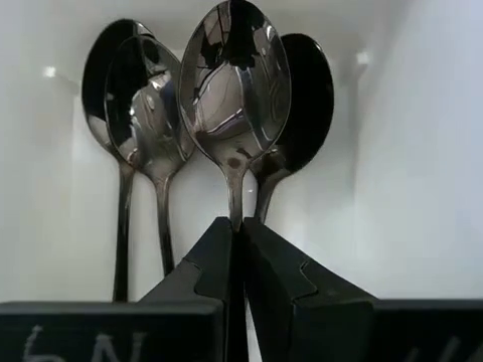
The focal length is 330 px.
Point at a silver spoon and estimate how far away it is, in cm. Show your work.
Location: (234, 96)
Edge pixels: (179, 105), (284, 123)
Size in pixels = √((284 - 179)² + (123 - 105)²) = 107 px
Actual size ≈ 3.4 cm
Depth = focal length · actual size / size in pixels = 330 · 3.4 / 107 = 10.5 cm
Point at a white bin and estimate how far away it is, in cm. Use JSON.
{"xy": [370, 229], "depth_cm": 13.3}
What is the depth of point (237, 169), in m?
0.102
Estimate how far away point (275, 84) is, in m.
0.101
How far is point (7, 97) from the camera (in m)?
0.115
